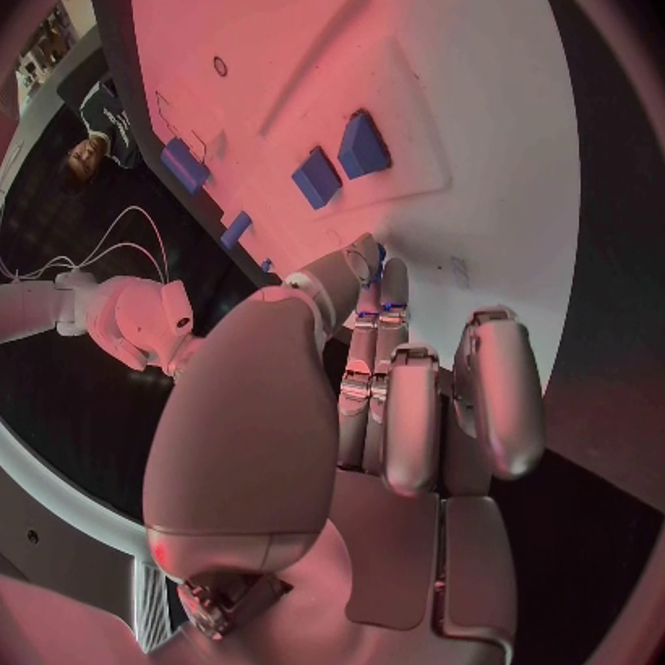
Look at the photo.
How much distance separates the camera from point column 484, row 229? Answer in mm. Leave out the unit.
84
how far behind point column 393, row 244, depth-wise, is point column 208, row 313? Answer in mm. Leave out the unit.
772
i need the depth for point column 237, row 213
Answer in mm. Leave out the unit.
258
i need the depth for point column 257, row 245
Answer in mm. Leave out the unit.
308
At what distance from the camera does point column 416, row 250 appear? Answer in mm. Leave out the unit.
128
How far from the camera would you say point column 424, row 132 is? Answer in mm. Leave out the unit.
67
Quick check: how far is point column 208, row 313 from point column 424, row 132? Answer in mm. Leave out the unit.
1032
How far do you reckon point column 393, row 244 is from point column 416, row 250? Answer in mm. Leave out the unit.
16
